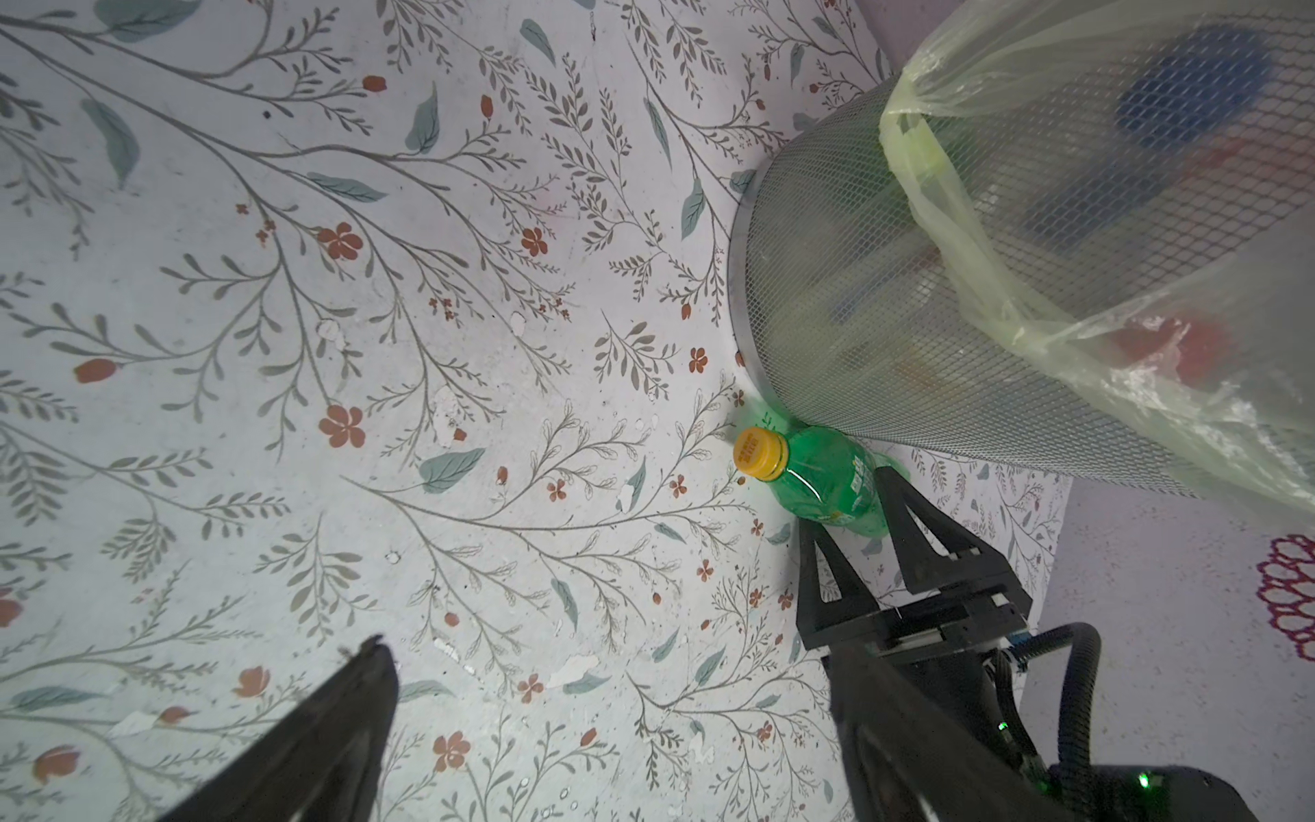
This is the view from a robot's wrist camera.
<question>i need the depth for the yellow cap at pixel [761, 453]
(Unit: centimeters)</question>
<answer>28.0</answer>
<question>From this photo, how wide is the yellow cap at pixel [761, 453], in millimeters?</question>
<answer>33</answer>
